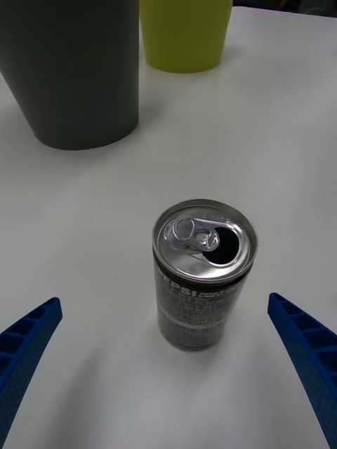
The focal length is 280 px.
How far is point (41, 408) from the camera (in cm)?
17.6
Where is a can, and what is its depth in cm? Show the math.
Location: (201, 261)
Edges: (155, 275), (247, 275)
Apparent size = 247 - 155 = 92 px
True size ≈ 4.6 cm
Distance = focal length * true size / apparent size = 280 * 4.6 / 92 = 14.0 cm
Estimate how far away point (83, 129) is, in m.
0.340
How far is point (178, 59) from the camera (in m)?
0.508
